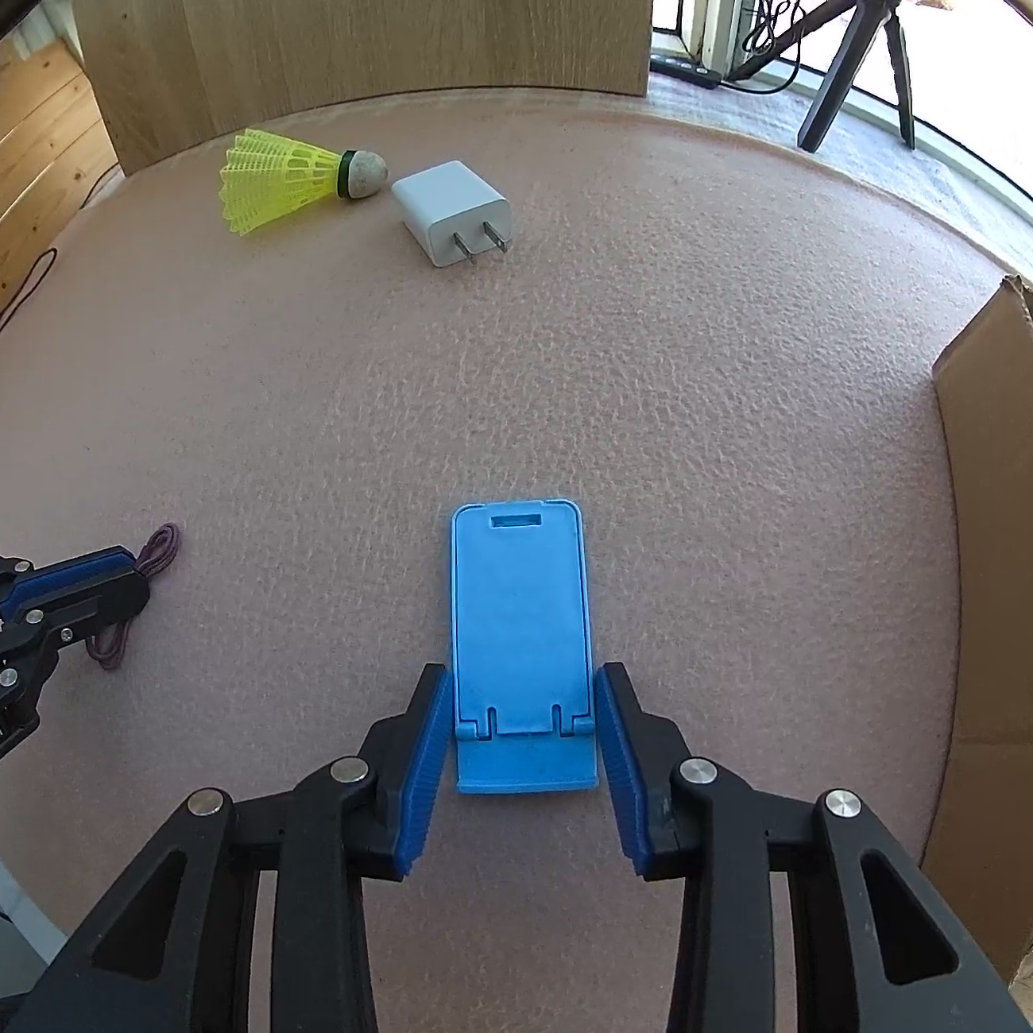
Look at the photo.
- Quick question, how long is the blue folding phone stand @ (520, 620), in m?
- 0.078 m
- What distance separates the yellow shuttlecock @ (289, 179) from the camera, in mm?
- 165 mm
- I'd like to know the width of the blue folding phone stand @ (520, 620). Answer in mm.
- 36 mm
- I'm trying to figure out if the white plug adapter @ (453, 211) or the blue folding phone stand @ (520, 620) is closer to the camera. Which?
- the blue folding phone stand
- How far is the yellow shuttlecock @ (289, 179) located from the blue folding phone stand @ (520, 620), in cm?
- 22.9 cm
